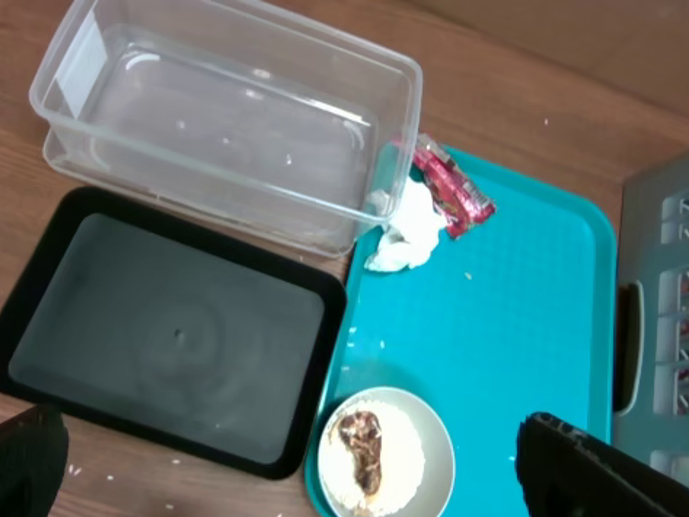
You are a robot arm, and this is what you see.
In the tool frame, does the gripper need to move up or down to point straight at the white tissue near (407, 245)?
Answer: Down.
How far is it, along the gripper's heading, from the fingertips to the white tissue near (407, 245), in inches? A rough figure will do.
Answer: Approx. 14 inches.
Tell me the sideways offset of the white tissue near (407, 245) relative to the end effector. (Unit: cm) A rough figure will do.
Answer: Right 11 centimeters.
